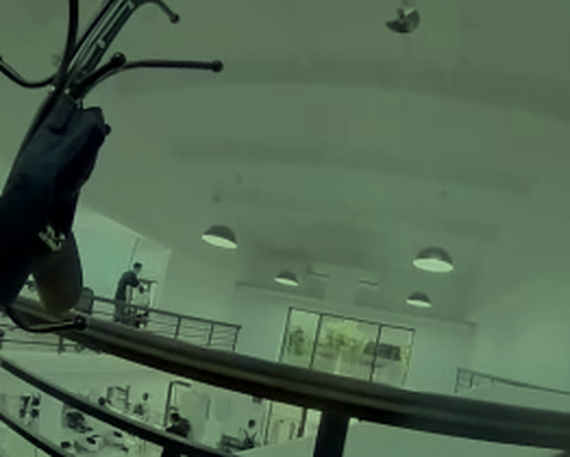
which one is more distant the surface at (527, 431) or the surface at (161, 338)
The surface at (161, 338).

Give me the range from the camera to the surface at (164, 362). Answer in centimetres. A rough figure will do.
About 72 cm.

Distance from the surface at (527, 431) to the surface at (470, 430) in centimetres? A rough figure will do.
About 12 cm.

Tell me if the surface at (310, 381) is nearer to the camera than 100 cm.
Yes.

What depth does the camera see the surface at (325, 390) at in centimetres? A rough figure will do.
About 58 cm.

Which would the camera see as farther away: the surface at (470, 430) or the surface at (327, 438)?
The surface at (327, 438).

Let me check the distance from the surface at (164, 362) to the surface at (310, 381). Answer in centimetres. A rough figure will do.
About 35 cm.

